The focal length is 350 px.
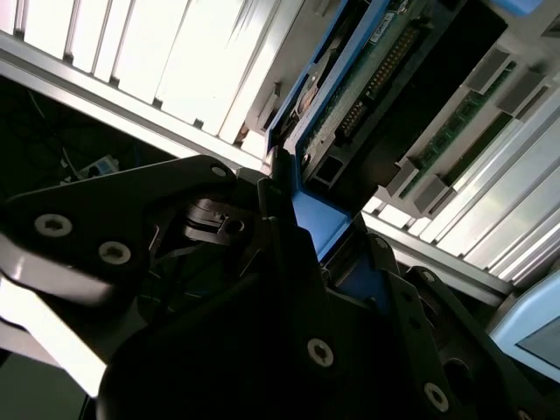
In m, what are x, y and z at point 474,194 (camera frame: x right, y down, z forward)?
(0.200, -0.014, 0.352)

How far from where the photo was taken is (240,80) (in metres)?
0.299

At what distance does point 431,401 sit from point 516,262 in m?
0.409

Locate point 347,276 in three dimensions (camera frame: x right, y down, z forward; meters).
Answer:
(0.025, 0.024, 0.123)

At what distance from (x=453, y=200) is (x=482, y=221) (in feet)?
0.148

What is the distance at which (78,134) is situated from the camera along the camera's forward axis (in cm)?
119.4

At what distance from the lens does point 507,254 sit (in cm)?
38.9

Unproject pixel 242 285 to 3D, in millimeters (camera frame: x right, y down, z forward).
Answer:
(-9, 18, 83)

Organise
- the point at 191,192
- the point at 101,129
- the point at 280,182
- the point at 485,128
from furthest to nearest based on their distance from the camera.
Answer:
the point at 101,129 → the point at 485,128 → the point at 280,182 → the point at 191,192

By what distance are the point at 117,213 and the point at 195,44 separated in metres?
0.251

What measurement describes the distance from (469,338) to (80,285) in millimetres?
101

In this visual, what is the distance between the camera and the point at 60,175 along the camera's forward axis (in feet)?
4.148

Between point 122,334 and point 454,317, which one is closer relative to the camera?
point 122,334

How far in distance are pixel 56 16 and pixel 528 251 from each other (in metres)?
0.516

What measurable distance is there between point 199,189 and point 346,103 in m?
0.064

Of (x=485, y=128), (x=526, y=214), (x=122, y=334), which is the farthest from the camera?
(x=526, y=214)

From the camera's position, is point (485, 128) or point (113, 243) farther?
point (485, 128)

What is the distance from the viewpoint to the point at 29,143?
1206mm

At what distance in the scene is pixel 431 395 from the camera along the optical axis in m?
0.068

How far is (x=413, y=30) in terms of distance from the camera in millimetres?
107

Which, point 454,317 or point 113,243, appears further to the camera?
point 454,317

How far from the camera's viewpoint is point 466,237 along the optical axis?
1.242 ft

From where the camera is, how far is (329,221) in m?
0.134
